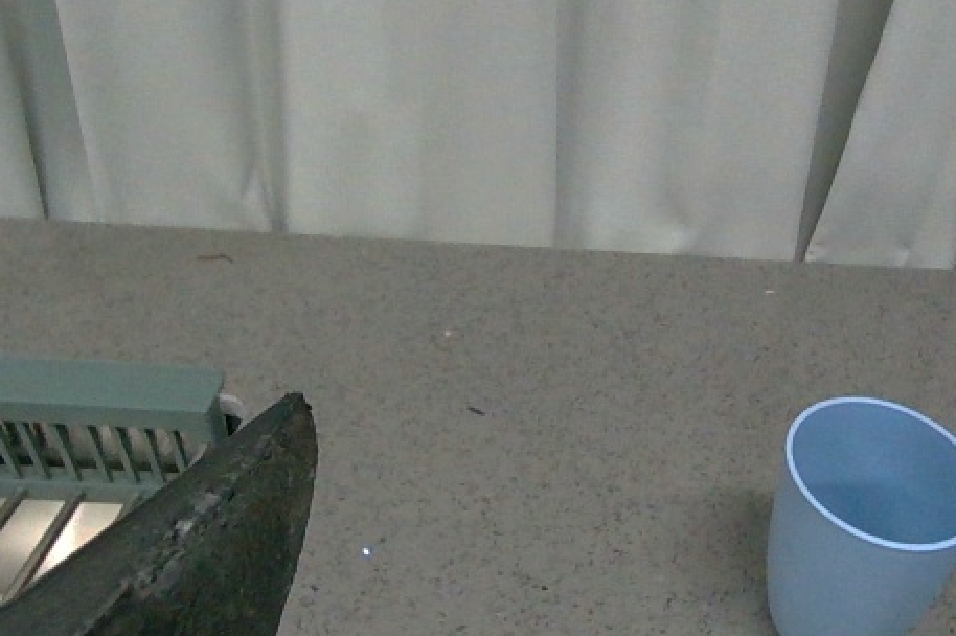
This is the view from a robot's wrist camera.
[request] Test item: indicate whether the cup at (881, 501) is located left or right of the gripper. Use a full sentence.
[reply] To reach the cup at (881, 501), the hand has to go right.
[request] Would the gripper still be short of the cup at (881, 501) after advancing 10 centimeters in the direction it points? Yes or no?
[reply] yes
